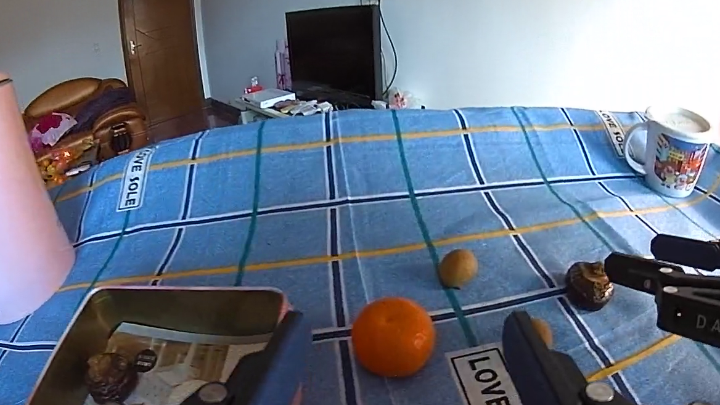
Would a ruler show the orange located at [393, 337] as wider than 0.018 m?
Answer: yes
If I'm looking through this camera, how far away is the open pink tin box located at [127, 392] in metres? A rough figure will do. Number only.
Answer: 0.16
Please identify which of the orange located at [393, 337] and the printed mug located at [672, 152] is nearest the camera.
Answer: orange
